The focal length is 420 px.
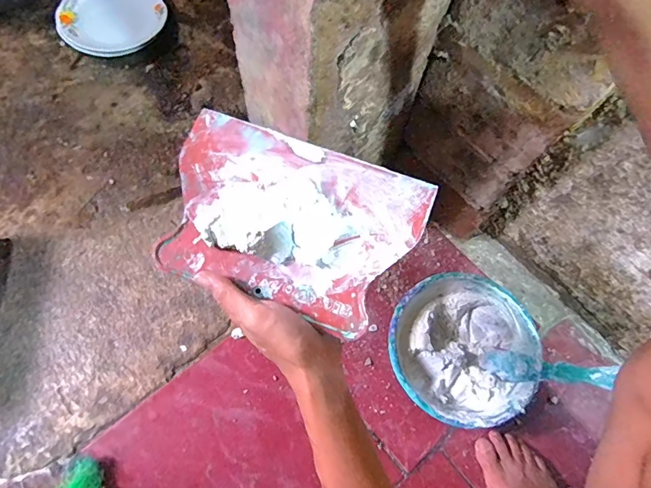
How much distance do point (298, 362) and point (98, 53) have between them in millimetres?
863

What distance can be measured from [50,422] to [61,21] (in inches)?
30.70

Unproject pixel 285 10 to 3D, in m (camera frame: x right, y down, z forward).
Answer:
(-0.034, -0.195, 0.351)

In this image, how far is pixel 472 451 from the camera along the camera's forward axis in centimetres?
57.1

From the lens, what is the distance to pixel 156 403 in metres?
0.568

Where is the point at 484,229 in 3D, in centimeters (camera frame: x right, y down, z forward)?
(26.4, -2.5, 69.9)

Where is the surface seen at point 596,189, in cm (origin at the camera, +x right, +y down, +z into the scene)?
(31.9, -6.5, 49.6)

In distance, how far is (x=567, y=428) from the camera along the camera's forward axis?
0.596 m

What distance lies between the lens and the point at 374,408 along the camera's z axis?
23.10 inches

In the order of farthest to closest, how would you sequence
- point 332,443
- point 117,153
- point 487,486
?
point 117,153
point 487,486
point 332,443

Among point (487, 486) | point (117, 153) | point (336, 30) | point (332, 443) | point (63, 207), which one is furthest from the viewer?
point (117, 153)

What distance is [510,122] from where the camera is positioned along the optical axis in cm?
47.8

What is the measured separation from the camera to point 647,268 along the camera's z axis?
50.8cm

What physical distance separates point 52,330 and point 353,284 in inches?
19.71

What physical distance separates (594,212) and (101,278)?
69.0cm

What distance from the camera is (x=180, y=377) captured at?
23.16 inches

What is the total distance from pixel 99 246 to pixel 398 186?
0.533 metres

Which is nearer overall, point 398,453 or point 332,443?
point 332,443

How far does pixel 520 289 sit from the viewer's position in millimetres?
670

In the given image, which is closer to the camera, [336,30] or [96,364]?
[336,30]

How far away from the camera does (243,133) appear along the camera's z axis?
1.192ft

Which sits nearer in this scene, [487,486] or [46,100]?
[487,486]

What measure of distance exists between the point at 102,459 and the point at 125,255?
286mm
